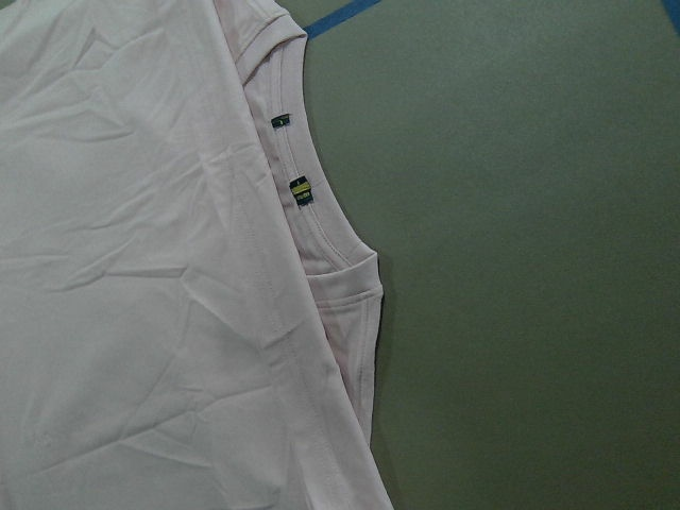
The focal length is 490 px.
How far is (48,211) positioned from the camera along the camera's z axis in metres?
0.384

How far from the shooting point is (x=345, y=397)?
282 millimetres

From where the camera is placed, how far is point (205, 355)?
320mm

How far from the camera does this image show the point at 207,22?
35.0 cm

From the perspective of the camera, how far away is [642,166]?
0.246 meters

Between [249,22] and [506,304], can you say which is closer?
[506,304]

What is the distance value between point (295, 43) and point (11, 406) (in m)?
0.343

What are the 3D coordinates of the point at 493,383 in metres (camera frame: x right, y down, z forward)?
(0.080, 0.068, 0.258)

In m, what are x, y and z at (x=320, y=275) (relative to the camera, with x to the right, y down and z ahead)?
(-0.013, 0.014, 0.298)

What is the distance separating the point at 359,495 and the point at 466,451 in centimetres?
6.6

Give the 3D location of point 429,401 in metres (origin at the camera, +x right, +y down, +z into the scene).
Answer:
(0.048, 0.080, 0.268)

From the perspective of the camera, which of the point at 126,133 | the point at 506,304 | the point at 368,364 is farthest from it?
the point at 126,133

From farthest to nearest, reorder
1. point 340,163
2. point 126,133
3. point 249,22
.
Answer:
point 126,133 > point 249,22 > point 340,163

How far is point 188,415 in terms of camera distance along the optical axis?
319 mm

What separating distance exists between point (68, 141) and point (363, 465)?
1.071 feet

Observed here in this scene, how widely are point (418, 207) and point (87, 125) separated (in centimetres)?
27.0

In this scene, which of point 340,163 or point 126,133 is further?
point 126,133

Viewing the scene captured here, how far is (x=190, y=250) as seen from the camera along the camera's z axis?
1.092 ft

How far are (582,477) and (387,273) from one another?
141 millimetres

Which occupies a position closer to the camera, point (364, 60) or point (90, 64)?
point (364, 60)

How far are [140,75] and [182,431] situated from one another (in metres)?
0.258

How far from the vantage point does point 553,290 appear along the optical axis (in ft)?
0.830

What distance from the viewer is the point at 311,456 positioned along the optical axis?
0.937 feet
